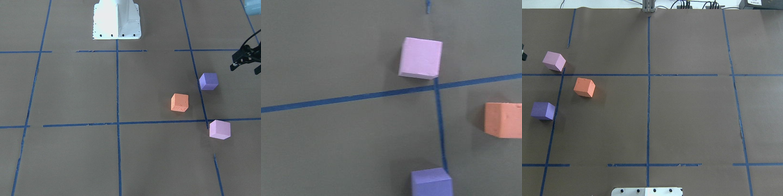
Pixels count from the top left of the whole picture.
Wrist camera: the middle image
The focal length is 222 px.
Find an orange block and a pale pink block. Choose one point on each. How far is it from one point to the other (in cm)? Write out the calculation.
Orange block: at (509, 119), depth: about 38.2 cm
Pale pink block: at (419, 57), depth: about 37.0 cm
Offset in the image plane: about 18.7 cm
Depth offset = 38.2 - 37.0 = 1.2 cm
Straight-line distance = sqrt(offset in the image plane^2 + depth offset^2) = sqrt(18.7^2 + 1.2^2) = 18.7 cm
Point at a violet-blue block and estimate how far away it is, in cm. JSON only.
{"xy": [431, 187], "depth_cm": 35.8}
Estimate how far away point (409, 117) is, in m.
0.424
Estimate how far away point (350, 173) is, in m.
0.409
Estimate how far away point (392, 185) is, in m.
0.416
